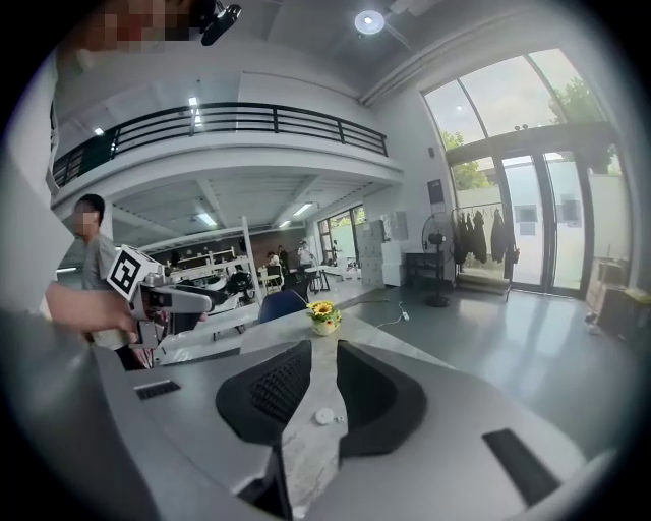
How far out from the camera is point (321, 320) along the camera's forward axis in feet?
2.445

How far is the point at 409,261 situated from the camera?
3.275m

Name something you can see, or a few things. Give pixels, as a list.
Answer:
- case [323, 416]

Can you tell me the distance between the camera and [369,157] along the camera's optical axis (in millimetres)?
2527

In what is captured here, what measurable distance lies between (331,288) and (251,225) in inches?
143.21

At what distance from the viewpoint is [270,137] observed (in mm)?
1691

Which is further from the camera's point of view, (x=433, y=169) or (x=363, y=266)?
(x=363, y=266)

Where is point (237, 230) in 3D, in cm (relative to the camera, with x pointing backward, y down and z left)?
(-179.8, -44.7, 113.0)

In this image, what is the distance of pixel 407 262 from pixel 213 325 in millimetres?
3893

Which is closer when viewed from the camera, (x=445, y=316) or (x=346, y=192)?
(x=445, y=316)

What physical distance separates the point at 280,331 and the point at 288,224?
509.7 cm

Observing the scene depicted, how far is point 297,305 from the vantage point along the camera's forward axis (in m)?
1.362

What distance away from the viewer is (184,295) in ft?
0.589

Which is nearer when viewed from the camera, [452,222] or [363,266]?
[452,222]

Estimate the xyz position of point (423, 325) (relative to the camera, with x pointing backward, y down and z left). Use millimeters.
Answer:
(-1753, 802, -1318)

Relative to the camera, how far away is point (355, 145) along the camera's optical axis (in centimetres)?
271.4

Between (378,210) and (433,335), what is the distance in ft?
11.046

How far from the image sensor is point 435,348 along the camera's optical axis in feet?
4.266
